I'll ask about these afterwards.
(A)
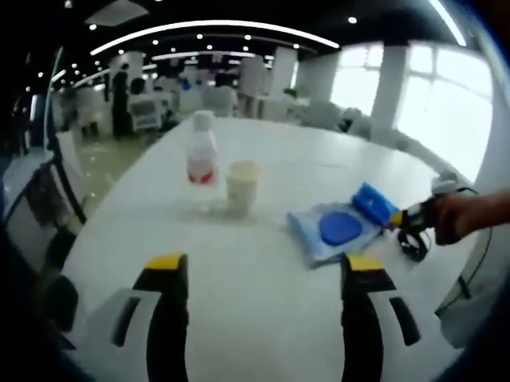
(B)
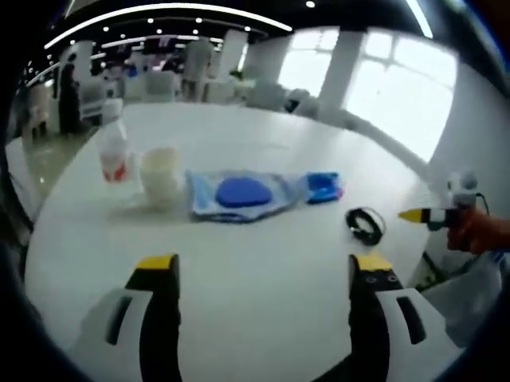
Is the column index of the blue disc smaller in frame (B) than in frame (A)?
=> Yes.
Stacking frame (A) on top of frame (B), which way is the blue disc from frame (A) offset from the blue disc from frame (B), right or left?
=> Right.
